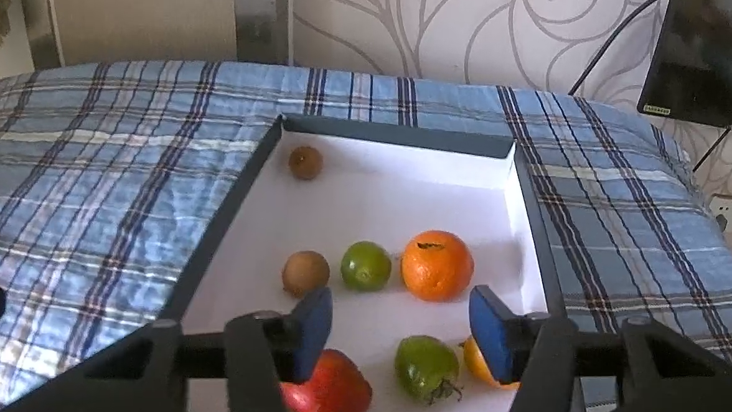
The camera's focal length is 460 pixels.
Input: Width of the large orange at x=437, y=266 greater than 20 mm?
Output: yes
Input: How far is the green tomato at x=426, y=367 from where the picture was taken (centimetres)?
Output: 18.1
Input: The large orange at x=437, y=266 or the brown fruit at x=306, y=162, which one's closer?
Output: large orange
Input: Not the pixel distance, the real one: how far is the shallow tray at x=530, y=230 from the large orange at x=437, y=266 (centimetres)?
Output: 6.4
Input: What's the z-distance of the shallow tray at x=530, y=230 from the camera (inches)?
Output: 10.1
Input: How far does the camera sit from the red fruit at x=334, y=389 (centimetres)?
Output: 16.2
